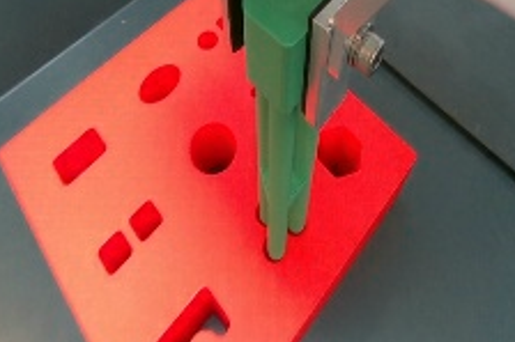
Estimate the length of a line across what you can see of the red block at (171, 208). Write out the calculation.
Actual size ≈ 23.3 cm
Edges: (47, 112), (311, 316)
Size in pixels = sqrt((311 - 47)^2 + (316 - 112)^2) = 334 px
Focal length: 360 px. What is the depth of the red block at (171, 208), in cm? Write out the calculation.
Distance from the camera = focal length * actual size / size in pixels = 360 * 23.3 / 334 = 25.1 cm
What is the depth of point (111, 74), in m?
0.30
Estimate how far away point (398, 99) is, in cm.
35.3
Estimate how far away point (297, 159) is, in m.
0.19
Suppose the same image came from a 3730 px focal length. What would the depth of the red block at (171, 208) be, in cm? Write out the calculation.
Distance from the camera = focal length * actual size / size in pixels = 3730 * 23.3 / 334 = 260.2 cm
